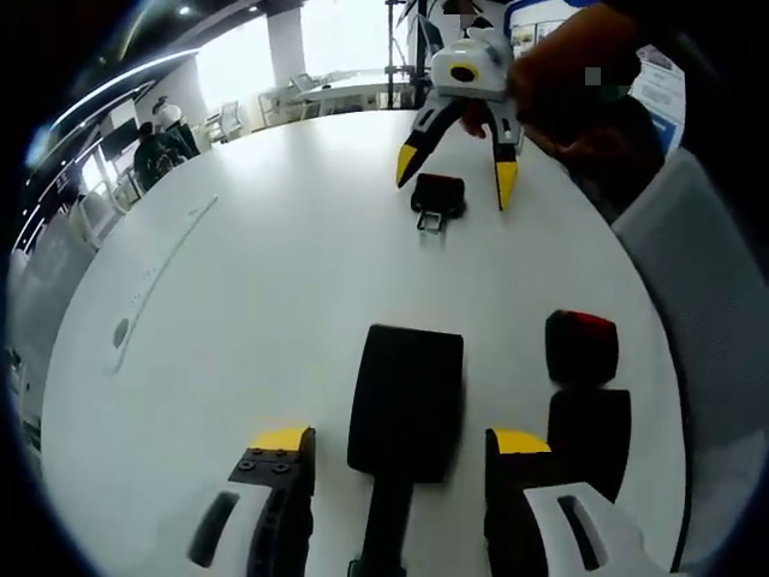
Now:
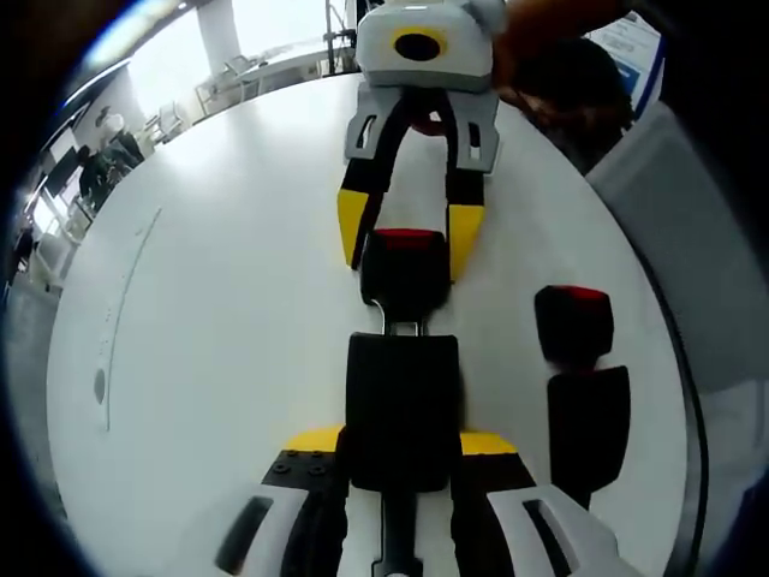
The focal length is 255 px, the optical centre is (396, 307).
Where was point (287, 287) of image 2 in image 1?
[324, 281]
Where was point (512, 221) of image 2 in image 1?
[535, 256]
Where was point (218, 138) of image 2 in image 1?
[276, 147]
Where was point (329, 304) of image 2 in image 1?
[360, 301]
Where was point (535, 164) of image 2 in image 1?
[564, 208]
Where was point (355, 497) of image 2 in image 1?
[344, 480]
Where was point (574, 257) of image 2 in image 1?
[590, 294]
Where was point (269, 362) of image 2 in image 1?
[294, 341]
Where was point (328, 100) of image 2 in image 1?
[384, 128]
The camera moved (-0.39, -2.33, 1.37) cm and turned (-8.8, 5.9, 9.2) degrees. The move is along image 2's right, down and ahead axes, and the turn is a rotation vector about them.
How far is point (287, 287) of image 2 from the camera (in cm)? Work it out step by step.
In image 1: (324, 281)
Lens distortion: too large to triangulate
Depth by eye ≈ 16.0 cm
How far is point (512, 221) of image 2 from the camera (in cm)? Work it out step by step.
In image 1: (535, 256)
Lens distortion: too large to triangulate
Depth by eye ≈ 18.5 cm
